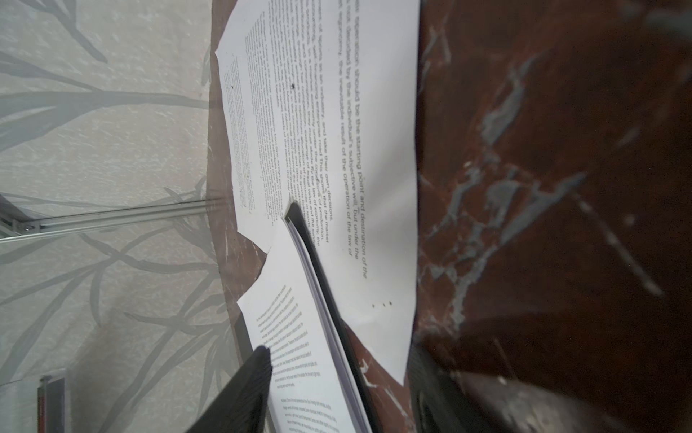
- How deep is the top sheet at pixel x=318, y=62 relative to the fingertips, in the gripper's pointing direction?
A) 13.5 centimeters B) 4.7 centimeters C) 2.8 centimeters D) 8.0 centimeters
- D
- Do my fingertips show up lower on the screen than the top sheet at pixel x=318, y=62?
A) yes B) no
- A
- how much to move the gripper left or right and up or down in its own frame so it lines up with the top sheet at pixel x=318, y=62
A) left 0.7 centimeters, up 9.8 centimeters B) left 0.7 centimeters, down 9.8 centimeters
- A
